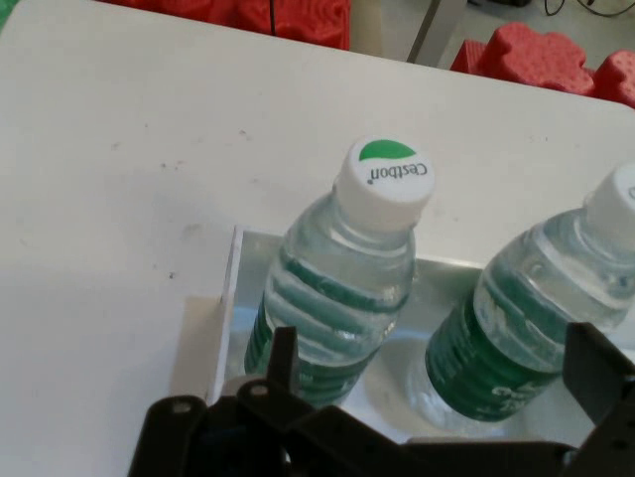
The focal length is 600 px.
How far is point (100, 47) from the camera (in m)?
0.490
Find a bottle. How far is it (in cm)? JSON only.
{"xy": [338, 283], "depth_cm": 22.7}
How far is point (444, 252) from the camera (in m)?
0.440
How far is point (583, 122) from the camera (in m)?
0.573
